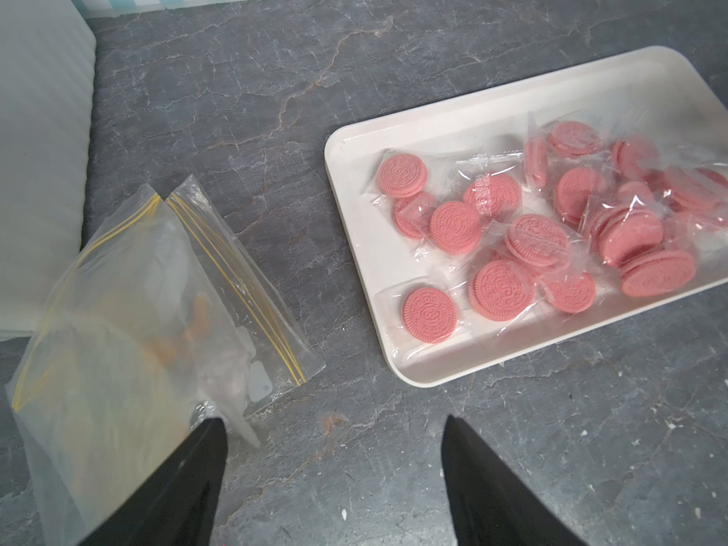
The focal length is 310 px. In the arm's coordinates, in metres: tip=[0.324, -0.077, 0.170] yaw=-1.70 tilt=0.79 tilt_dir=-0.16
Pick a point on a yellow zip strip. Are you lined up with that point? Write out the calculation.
Yellow zip strip: at (285, 347)
Spot straight below the gripper: (326, 399)
Error right in the picture ≈ -0.034 m
Error up in the picture ≈ 0.038 m
Picture right, in the arm's axes = (cos(yaw), sin(yaw)) = (cos(-1.70), sin(-1.70)) = (-0.129, -0.992)
Picture up, in the arm's axes = (-sin(yaw), cos(yaw)) = (0.992, -0.129)
Move = error right × picture right + error up × picture up = -0.034 × (-0.129, -0.992) + 0.038 × (0.992, -0.129) = (0.042, 0.029) m
Goal = tip + move = (0.324, -0.077) + (0.042, 0.029) = (0.366, -0.048) m
Length of the move = √(0.042² + 0.029²) = 0.051 m
Lined up (within 0.02 m)? 0.051 ≥ 0.02, so no
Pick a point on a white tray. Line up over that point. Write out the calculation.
White tray: at (482, 118)
Spot straight below the gripper: (326, 399)
Error right in the picture ≈ 0.161 m
Error up in the picture ≈ 0.251 m
Picture right, in the arm's axes = (cos(yaw), sin(yaw)) = (cos(-1.70), sin(-1.70)) = (-0.129, -0.992)
Picture up, in the arm's axes = (-sin(yaw), cos(yaw)) = (0.992, -0.129)
Move = error right × picture right + error up × picture up = 0.161 × (-0.129, -0.992) + 0.251 × (0.992, -0.129) = (0.228, -0.192) m
Goal = tip + move = (0.324, -0.077) + (0.228, -0.192) = (0.552, -0.269) m
Length of the move = √(0.228² + (-0.192)²) = 0.298 m
Lined up before moving (within 0.02 m)? 0.298 ≥ 0.02, so no
